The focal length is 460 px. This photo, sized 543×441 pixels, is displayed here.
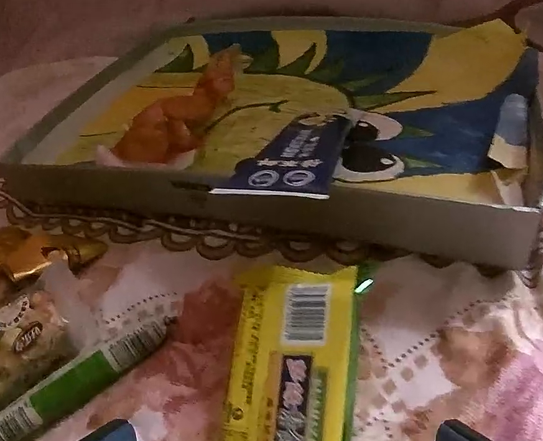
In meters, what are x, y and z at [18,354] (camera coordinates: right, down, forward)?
(-0.120, 0.058, 0.190)

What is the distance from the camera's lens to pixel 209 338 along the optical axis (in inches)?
8.28

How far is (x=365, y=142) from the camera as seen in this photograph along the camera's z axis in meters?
0.282

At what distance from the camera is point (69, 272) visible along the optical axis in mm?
231

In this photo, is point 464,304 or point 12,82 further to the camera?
point 12,82

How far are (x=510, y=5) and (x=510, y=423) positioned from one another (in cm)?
40.7

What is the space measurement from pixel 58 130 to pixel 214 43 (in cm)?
18.1

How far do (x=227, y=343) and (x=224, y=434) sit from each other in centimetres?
5.5

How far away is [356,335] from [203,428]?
74 mm

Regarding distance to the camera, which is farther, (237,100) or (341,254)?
(237,100)

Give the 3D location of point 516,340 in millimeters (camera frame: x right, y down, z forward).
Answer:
(99, 45, 164)

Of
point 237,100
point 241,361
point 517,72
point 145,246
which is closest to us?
point 241,361

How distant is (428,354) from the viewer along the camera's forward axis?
17.7 centimetres

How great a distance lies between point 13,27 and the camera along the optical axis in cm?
63.3

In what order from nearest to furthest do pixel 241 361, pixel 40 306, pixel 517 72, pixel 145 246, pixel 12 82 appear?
pixel 241 361, pixel 40 306, pixel 145 246, pixel 517 72, pixel 12 82

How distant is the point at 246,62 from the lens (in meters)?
0.420

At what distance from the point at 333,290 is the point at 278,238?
0.243 ft

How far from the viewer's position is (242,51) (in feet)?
1.417

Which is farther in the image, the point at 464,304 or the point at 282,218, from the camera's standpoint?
the point at 282,218

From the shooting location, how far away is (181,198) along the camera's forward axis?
243 mm

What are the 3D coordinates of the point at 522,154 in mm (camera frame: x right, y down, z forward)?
(138, -42, 231)

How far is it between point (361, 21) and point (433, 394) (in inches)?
13.16

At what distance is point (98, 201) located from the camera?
277 millimetres
